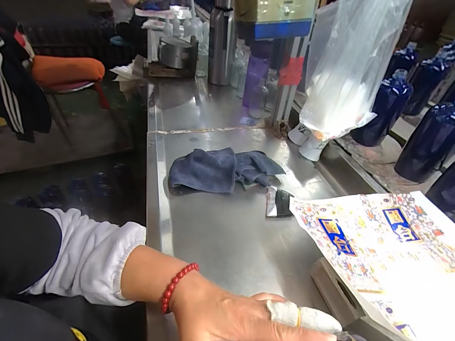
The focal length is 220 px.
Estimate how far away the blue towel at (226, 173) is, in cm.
50.5
